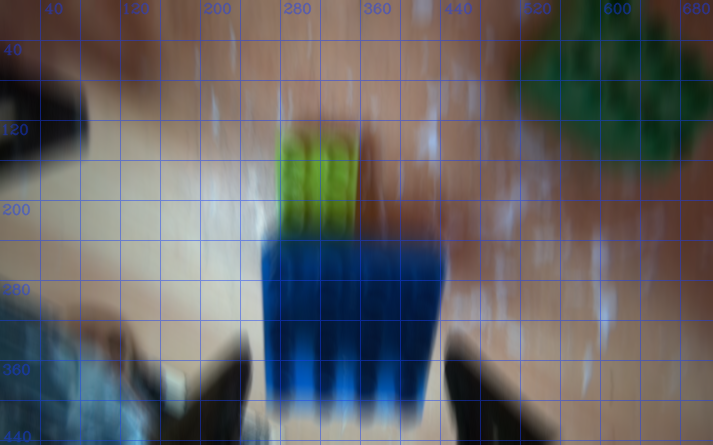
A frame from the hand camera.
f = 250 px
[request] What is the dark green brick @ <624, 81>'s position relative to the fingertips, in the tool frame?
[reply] Estimate: 9.3 cm right, 8.9 cm up and 3.4 cm forward.
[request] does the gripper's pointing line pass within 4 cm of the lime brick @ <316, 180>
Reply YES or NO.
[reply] NO
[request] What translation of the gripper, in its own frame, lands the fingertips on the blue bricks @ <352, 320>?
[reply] The blue bricks @ <352, 320> are 0.1 cm right, 1.2 cm up and 0.7 cm forward.
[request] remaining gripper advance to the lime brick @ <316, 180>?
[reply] Still 3.4 cm.
